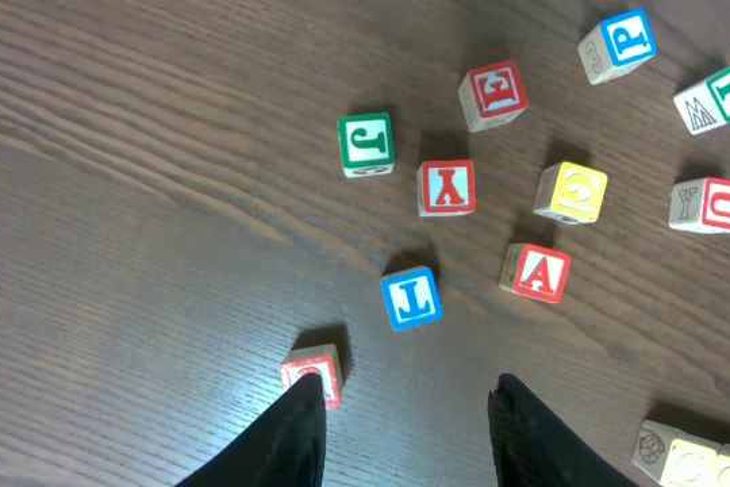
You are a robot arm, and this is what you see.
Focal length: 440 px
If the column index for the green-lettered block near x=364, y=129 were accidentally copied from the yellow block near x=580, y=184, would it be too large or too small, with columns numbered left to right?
too large
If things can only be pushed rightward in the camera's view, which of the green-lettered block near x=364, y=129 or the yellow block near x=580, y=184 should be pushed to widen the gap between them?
the yellow block
